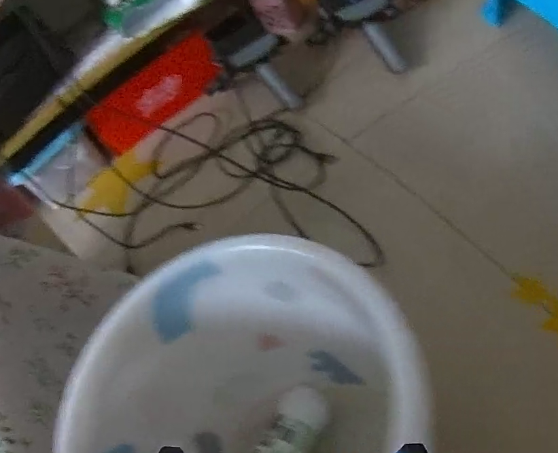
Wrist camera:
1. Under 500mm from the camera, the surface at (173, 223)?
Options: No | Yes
No
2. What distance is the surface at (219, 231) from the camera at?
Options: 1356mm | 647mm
647mm
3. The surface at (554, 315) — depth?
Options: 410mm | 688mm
410mm
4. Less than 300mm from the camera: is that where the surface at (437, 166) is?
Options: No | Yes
No
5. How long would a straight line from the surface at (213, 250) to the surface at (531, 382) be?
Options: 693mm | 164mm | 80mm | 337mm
337mm
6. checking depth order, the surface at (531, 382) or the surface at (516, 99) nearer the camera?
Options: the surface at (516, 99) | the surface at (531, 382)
the surface at (531, 382)
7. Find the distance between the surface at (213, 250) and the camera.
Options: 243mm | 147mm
243mm
